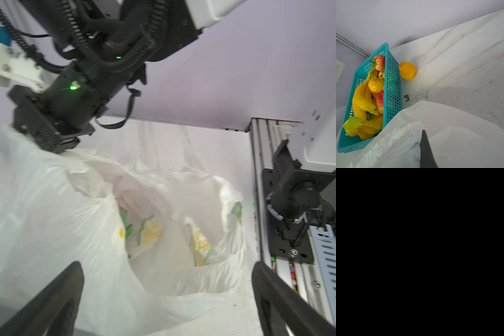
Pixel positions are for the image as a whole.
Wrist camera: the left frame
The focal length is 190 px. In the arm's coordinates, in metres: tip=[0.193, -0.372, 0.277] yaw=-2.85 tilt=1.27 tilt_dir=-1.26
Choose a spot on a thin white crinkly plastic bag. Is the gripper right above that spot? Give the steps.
Thin white crinkly plastic bag: at (21, 218)
Spot straight below the gripper: (174, 316)
Gap right in the image ≈ -0.138 m
Gap up in the image ≈ 0.064 m
Image right, in the arm's axes = (cos(yaw), sin(yaw)) = (cos(-2.85), sin(-2.85)) = (-0.958, -0.287)
Image up, in the arm's axes = (-sin(yaw), cos(yaw)) = (0.287, -0.958)
Move = gap right * image right + gap up * image up = -0.138 * (-0.958, -0.287) + 0.064 * (0.287, -0.958) = (0.151, -0.022) m
Target = tip + move = (0.193, -0.372) + (0.151, -0.022) = (0.344, -0.394) m
Distance to move = sqrt(0.151^2 + (-0.022)^2) = 0.153 m
Lined up (within 0.02 m)? 0.153 >= 0.02, so no
